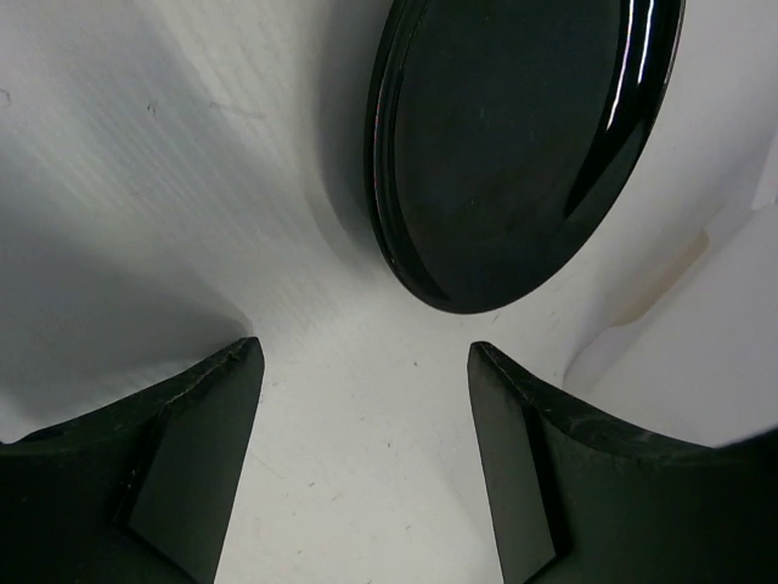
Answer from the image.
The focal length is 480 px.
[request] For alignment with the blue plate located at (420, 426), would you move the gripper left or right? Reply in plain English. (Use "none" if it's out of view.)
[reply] none
